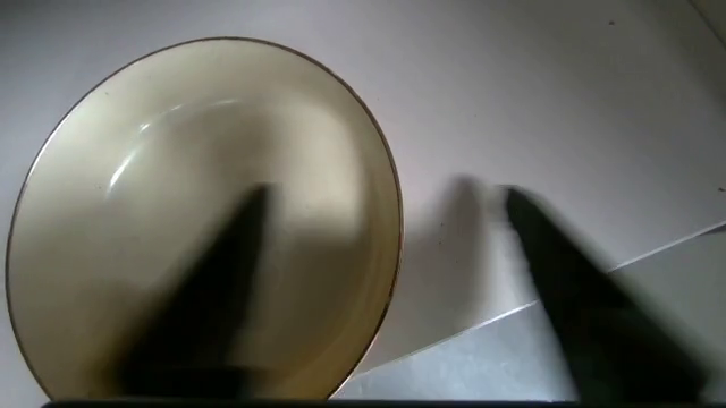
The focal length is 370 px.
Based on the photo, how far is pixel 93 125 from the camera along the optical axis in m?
0.156

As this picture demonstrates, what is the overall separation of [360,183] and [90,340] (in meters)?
0.121

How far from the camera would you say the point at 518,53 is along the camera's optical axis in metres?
0.158

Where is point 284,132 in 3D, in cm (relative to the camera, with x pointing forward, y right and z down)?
(15.9, -3.3, -3.0)

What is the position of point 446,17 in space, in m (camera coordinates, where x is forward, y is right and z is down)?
(0.170, 0.039, -0.084)

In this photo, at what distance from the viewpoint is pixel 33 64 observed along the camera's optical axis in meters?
0.206

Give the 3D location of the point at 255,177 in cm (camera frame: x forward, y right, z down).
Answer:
(16.1, -4.6, -1.1)

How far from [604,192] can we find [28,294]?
0.219m

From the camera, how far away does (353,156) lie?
0.147 meters

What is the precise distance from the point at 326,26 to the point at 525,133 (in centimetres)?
10.5

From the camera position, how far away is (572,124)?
147 millimetres

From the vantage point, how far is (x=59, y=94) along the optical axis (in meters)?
0.197

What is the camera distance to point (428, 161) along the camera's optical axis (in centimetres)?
15.3

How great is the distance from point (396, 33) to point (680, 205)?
0.133m

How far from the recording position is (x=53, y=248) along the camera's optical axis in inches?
5.80

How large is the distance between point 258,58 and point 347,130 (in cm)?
4.7

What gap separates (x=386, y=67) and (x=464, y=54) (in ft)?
0.114

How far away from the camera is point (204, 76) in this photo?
15.8cm
